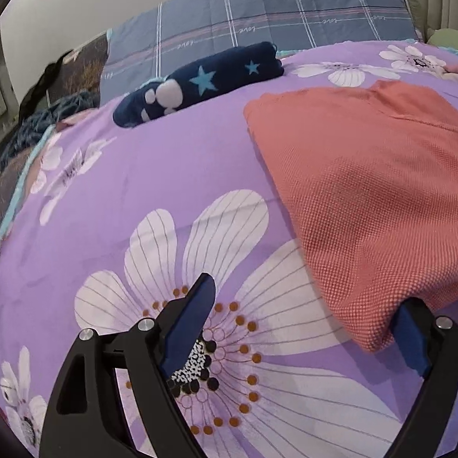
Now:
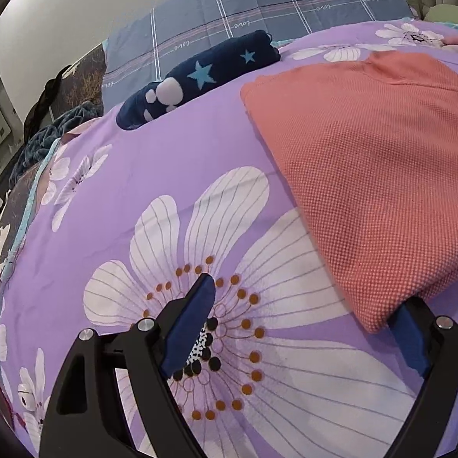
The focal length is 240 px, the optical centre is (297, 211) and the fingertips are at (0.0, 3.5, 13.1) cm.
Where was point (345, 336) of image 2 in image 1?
[339, 365]
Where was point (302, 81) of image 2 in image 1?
[307, 105]
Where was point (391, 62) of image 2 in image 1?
[395, 94]
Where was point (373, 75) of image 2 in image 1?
[377, 105]
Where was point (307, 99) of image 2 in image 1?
[311, 129]
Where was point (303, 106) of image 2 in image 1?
[308, 137]
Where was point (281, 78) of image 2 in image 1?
[286, 99]
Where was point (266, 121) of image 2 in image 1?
[268, 144]
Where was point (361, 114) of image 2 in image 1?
[364, 149]
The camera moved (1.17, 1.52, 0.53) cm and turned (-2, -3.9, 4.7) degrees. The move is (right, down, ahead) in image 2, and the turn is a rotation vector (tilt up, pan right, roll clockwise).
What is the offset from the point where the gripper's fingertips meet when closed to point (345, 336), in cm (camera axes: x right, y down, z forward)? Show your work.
Same point in image 1: (339, 365)
Lens distortion: too large to triangulate
Depth by eye: about 10.1 cm
Right of the camera: about 2.3 cm
Down from the camera: about 5.9 cm
From the fingertips = (right, down, depth) - fingertips = (2.3, 5.9, 10.1) - (0.0, 3.5, 13.1) = (2.3, 2.4, -3.0) cm
Between the fingers? maybe
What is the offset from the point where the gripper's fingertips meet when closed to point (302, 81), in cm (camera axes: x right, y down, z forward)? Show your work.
Same point in image 1: (307, 105)
Lens distortion: significant, but it mostly cancels in the depth
Without the rotation = (307, 105) rotated by (2, 3.9, -4.7) degrees = (314, 93)
Shift in x = 314 - 302 = 12 px
Pixels from centre = 314 - 297 = 17 px
Depth = (focal length * move right - pixels from centre * move ahead) / shift = (240 * 1.17 - 17 * 0.53) / 12 = (280.8 - 9.01) / 12 = 271.79 / 12 = 22.6 cm
Right of the camera: about 0.6 cm
Down from the camera: about -13.7 cm
From the fingertips = (right, down, depth) - fingertips = (0.6, -13.7, 22.6) - (0.0, 3.5, 13.1) = (0.6, -17.2, 9.5) cm
Between the fingers? no
